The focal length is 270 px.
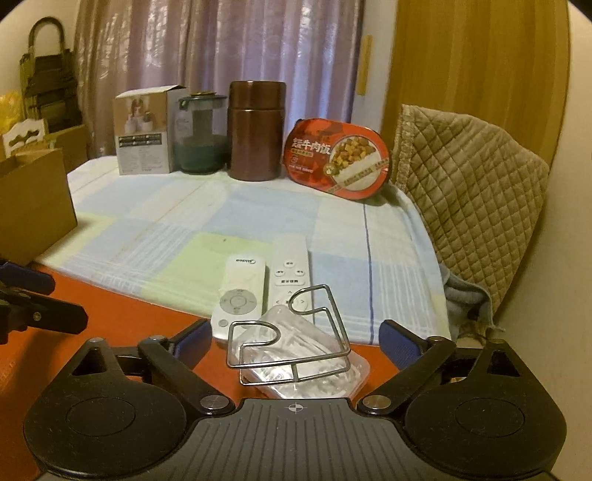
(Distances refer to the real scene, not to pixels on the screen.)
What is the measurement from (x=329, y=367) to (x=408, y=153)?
1.519 ft

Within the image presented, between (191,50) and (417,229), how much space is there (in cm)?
137.9

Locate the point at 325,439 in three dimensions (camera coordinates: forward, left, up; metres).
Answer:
(0.046, -0.006, -0.036)

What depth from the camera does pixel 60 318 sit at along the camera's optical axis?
11.5cm

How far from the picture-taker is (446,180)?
49.2 centimetres

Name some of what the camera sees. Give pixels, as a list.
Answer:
- clear plastic tray [336, 386]
- bent silver wire rack [295, 362]

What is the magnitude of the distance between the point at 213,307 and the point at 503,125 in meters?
0.69

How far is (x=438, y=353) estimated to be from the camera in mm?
77

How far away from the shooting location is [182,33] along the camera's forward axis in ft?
3.34

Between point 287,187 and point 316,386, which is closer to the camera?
point 316,386

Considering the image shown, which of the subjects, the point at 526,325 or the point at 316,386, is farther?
the point at 526,325

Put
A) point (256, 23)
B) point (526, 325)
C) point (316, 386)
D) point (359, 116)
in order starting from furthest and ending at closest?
point (256, 23), point (359, 116), point (526, 325), point (316, 386)

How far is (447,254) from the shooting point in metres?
0.57

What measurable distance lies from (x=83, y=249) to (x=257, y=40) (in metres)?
1.31

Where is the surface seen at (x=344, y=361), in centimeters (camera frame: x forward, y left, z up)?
(16.7, -3.2, -6.8)

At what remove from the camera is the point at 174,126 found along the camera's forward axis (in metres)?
0.49

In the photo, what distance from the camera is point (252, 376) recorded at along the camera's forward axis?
162 mm

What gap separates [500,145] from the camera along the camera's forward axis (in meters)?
0.44
